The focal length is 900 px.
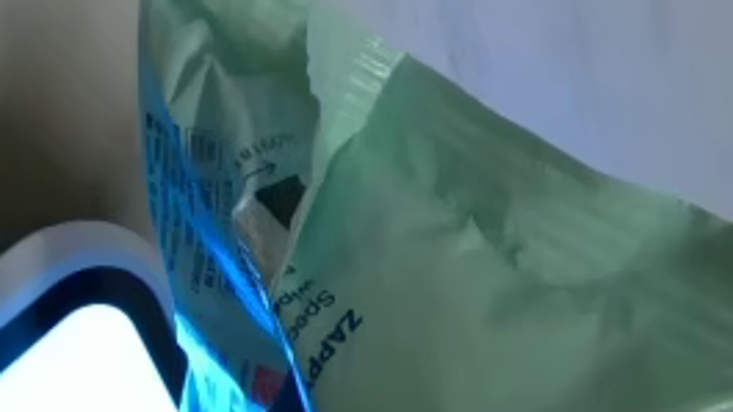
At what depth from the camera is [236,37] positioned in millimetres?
98

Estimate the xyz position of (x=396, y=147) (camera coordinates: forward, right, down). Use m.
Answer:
(0.086, 0.003, -0.006)

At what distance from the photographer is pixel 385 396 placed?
74mm

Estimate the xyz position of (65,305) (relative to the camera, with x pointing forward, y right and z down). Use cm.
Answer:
(15.0, -4.9, 1.6)

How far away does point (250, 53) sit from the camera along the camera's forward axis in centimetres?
9.7

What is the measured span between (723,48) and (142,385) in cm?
12.3

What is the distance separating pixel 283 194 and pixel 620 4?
0.101 meters

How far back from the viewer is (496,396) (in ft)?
0.240

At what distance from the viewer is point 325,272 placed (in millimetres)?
80

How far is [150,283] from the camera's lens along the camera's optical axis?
0.163 metres

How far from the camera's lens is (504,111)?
0.596 ft

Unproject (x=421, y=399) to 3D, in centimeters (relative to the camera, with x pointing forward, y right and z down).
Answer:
(7.4, 0.4, 1.5)

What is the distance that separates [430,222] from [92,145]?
0.481 ft

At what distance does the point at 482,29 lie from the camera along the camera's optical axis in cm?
17.4

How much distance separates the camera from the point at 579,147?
0.182 meters
